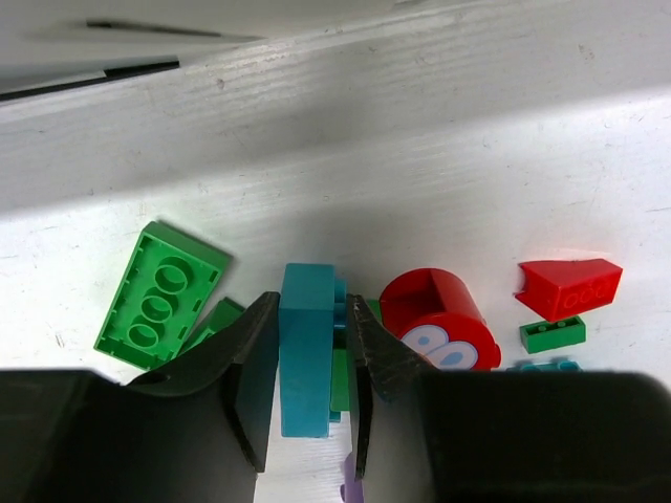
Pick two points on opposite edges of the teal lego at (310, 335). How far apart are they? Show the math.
Actual size ≈ 6.8 cm
Edge pixels: (307, 436), (313, 264)
Apparent size = √((313 − 307)² + (436 − 264)²) = 172 px
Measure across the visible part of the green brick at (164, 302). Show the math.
Actual size ≈ 3.2 cm
Edge pixels: (121, 282), (197, 318)
Apparent size = √((197 − 121)² + (318 − 282)²) = 84 px
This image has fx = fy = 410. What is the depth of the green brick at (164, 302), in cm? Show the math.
Distance from the camera = focal length × actual size / apparent size = 410 × 3.2 / 84 = 15.6 cm
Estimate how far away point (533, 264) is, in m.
0.161
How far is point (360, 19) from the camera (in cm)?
12.3
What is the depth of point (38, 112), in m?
0.139
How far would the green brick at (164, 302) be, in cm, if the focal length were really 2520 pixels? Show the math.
Distance from the camera = focal length × actual size / apparent size = 2520 × 3.2 / 84 = 96.0 cm
